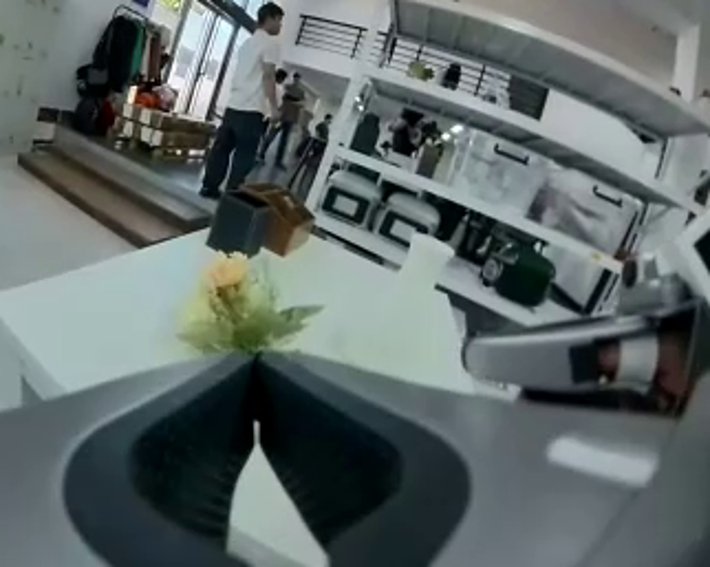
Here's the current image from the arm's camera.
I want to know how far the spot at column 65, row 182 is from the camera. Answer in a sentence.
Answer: The scene depth at the spot at column 65, row 182 is 1.78 m.
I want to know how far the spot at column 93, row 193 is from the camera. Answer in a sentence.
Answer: The scene depth at the spot at column 93, row 193 is 1.88 m.
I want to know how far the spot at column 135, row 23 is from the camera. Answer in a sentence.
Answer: The scene depth at the spot at column 135, row 23 is 2.29 m.
